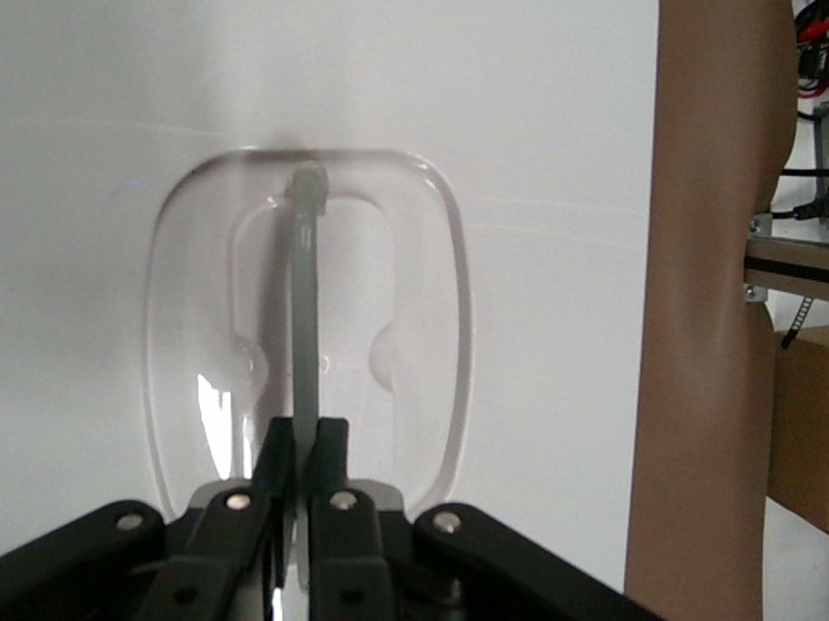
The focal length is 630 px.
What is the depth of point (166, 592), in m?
0.087
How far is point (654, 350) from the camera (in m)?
0.541
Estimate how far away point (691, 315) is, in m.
0.543
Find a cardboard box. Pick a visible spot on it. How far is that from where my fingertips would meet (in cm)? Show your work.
Where the fingertips would meet: pixel (306, 477), depth ~ 16.4 cm
Cardboard box: pixel (815, 371), depth ~ 54.7 cm
Ahead = object depth - fingertip depth = 54.7 - 16.4 = 38.3 cm
Right of the fingertips ~ 42.6 cm
Down from the fingertips ~ 5.4 cm
Distance = sqrt(ahead**2 + right**2 + down**2) = sqrt(38.3**2 + 42.6**2 + 5.4**2) = 57.5 cm
